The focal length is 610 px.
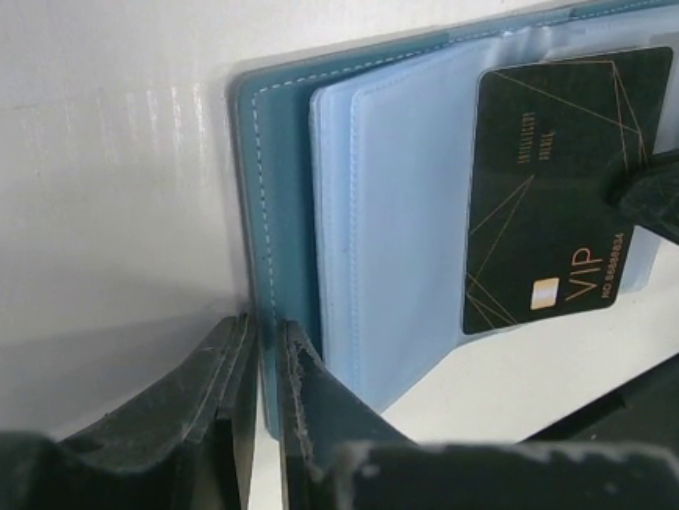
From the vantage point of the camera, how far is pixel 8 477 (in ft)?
0.10

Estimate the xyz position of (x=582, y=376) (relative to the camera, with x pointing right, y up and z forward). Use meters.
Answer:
(0.108, -0.054, 0.282)

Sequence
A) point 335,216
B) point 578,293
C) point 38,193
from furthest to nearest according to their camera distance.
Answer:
1. point 578,293
2. point 335,216
3. point 38,193

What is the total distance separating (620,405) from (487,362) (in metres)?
0.14

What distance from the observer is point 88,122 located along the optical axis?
0.11m

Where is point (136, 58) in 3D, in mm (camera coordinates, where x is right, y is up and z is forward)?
(-38, 37, 111)

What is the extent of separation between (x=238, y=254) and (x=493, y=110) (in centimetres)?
7.7

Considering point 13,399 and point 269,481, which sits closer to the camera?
point 13,399

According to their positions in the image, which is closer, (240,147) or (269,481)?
(240,147)

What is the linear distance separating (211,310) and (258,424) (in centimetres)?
4.3

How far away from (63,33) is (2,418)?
0.08 metres

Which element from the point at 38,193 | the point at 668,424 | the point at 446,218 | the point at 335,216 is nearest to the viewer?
the point at 38,193

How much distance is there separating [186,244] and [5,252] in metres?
0.04

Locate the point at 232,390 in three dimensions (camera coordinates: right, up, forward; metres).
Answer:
(-0.018, -0.023, 0.104)

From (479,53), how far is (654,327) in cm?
20.8

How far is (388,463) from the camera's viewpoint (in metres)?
0.03

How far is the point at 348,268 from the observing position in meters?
0.15

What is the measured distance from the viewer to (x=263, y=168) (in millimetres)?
132

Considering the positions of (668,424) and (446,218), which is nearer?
(446,218)

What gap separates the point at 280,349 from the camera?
12.2 centimetres

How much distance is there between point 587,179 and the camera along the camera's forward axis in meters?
0.19

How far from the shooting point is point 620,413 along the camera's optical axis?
326mm

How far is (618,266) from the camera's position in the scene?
0.21m
